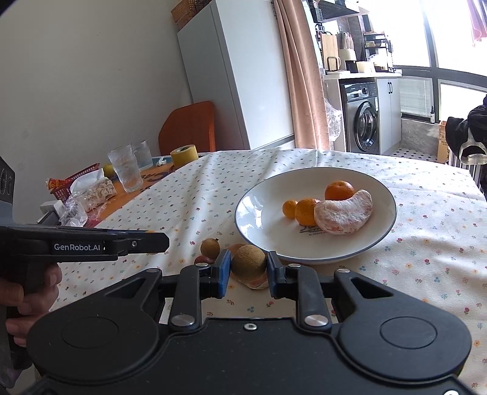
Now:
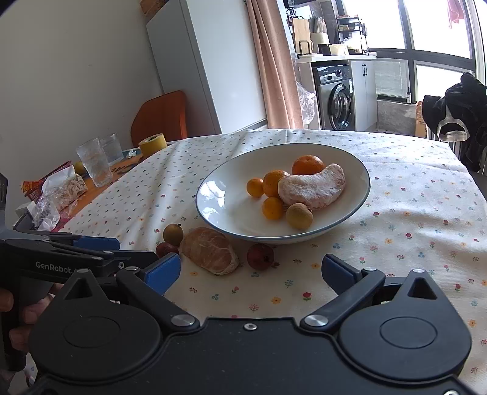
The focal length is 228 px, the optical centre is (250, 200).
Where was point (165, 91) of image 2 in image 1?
[195, 100]
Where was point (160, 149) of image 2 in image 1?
[192, 160]
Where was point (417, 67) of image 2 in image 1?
[441, 86]
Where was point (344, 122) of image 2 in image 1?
[369, 140]
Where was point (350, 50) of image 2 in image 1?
[376, 67]
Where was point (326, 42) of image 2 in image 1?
[353, 58]
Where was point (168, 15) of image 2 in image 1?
[199, 25]
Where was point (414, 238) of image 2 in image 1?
[432, 264]
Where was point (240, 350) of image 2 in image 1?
on the gripper
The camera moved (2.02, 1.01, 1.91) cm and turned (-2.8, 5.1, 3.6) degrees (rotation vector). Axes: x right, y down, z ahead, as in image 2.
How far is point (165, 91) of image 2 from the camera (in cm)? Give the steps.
Same point in image 1: (195, 100)
Lens distortion: too large to triangulate
Estimated depth ≈ 127.9 cm
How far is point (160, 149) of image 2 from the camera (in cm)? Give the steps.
Same point in image 1: (192, 160)
Lens distortion: too large to triangulate
Estimated depth ≈ 60.6 cm
